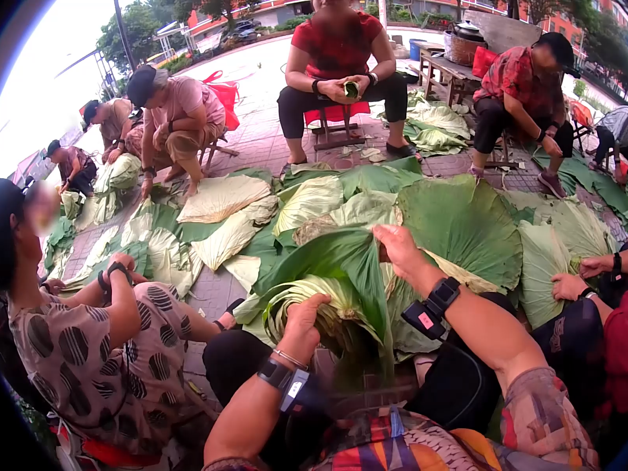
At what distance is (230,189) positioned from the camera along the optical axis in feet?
3.994

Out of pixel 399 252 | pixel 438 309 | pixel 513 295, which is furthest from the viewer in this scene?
pixel 513 295

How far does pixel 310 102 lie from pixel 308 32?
331mm

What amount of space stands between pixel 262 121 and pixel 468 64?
5.609 feet

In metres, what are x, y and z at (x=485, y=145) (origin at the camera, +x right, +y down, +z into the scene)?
(0.727, -0.393, 0.788)

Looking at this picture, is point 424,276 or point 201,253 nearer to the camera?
point 424,276

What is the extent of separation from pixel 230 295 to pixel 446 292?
0.804 meters

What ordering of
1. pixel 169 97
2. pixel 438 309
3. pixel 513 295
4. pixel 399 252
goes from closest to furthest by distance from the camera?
pixel 438 309, pixel 399 252, pixel 513 295, pixel 169 97

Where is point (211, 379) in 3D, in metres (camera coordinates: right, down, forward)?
(-0.169, 0.226, 0.308)

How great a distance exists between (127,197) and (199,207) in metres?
0.976

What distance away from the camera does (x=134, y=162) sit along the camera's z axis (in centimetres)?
131.4

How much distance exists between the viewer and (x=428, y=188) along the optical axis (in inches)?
27.68

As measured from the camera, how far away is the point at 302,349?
0.328m

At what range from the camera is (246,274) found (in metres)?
0.921

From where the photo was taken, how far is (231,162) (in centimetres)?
148.5

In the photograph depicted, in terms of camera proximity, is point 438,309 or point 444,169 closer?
point 438,309

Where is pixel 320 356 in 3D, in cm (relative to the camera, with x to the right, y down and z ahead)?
(1.4, 39.2, 71.7)

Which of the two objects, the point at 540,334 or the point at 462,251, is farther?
the point at 462,251

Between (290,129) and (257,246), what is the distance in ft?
1.850

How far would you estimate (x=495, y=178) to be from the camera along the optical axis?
100.2cm

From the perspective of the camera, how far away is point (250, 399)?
274mm

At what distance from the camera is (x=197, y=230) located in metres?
1.104

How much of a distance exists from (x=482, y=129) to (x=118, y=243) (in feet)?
6.772
